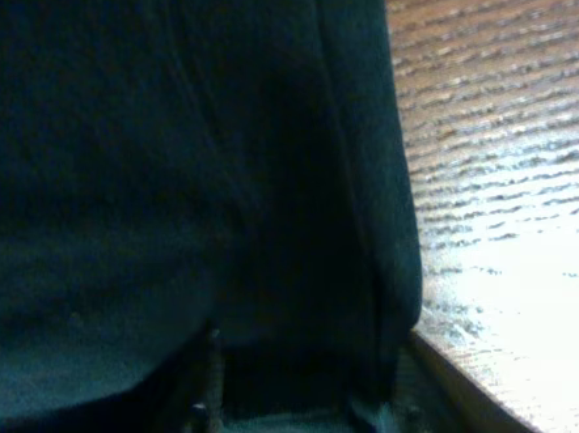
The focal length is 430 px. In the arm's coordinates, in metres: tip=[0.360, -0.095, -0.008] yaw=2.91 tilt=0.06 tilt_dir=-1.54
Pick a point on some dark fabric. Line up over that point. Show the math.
Dark fabric: pixel (151, 183)
Spot straight below the gripper: (305, 347)
Gap right in the image: about -0.031 m
Gap up in the image: about 0.039 m
Image right, in the arm's axes = (cos(yaw), sin(yaw)) = (cos(2.91), sin(2.91)) = (-0.973, 0.230)
Image up, in the arm's axes = (-sin(yaw), cos(yaw)) = (-0.230, -0.973)
Move = gap right * image right + gap up * image up = -0.031 * (-0.973, 0.230) + 0.039 * (-0.230, -0.973) = (0.021, -0.045) m
Target = tip + move = (0.360, -0.095) + (0.021, -0.045) = (0.381, -0.140) m
Distance to move = sqrt(0.021^2 + (-0.045)^2) = 0.050 m
Already lined up (within 0.02 m)? 0.050 >= 0.02, so no
